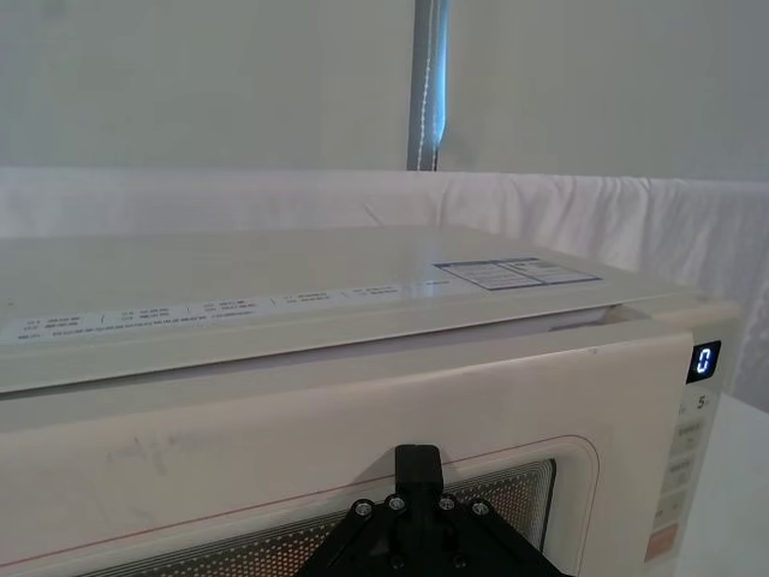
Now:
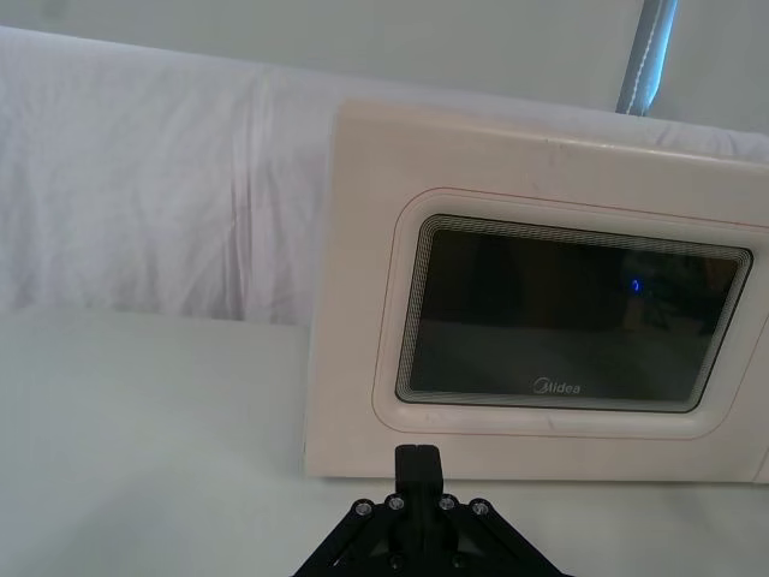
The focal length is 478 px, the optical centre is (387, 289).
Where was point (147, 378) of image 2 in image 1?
out of view
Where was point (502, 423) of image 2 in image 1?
out of view
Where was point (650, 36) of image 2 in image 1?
[427, 71]
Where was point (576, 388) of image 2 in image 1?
out of view
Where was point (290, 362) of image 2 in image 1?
out of view
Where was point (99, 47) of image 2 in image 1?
out of view
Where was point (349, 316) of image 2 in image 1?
out of view
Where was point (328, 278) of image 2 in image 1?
out of view
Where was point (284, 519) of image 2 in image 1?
out of view
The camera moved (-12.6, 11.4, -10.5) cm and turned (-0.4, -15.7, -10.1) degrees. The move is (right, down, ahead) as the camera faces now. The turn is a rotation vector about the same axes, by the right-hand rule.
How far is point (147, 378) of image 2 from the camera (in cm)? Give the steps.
In image 1: out of view, so can't triangulate
Depth by eye ≈ 44.6 cm
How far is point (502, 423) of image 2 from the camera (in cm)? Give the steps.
In image 1: out of view, so can't triangulate
Depth by eye ≈ 31.4 cm
